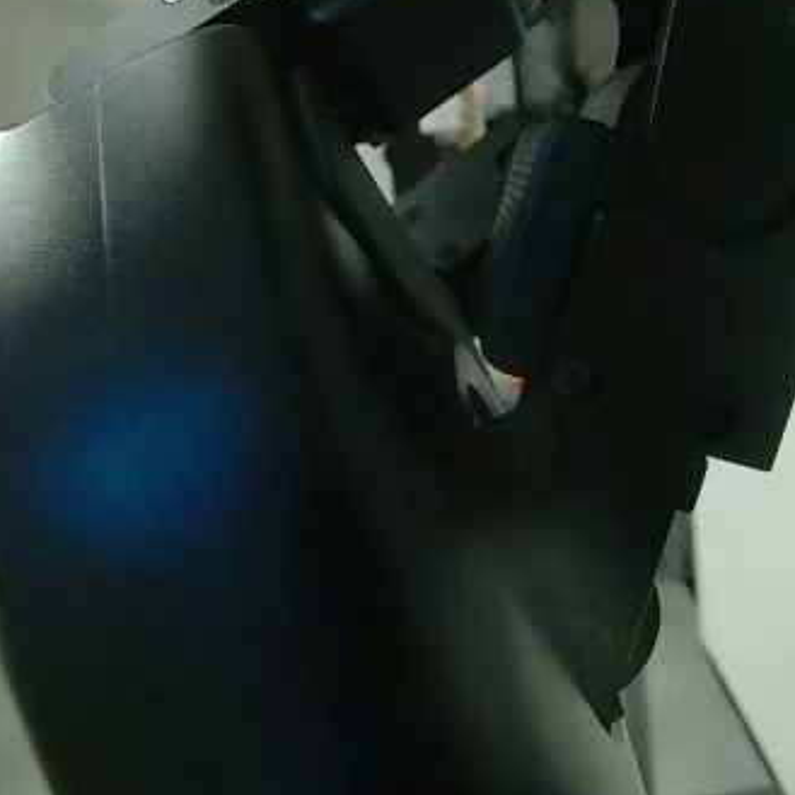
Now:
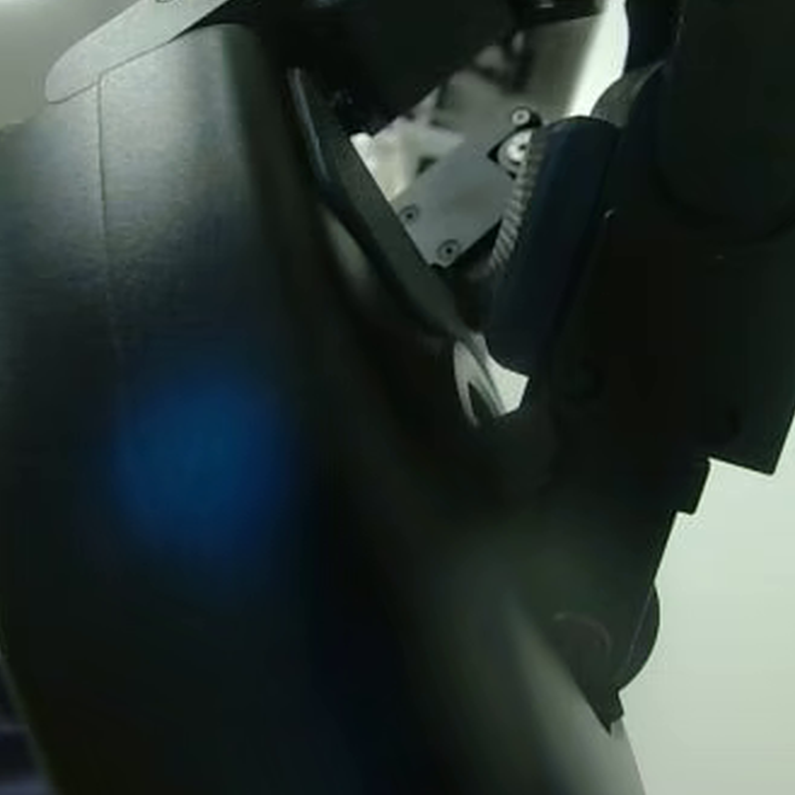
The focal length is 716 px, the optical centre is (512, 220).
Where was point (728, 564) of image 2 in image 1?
out of view
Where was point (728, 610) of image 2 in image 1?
out of view
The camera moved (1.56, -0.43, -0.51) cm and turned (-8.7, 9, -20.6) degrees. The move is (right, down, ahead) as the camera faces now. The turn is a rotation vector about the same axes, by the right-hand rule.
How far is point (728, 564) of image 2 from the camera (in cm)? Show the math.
Same point in image 1: out of view, so can't triangulate
Depth by eye ≈ 31.9 cm
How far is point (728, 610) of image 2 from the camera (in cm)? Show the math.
Same point in image 1: out of view, so can't triangulate
Depth by eye ≈ 31.1 cm
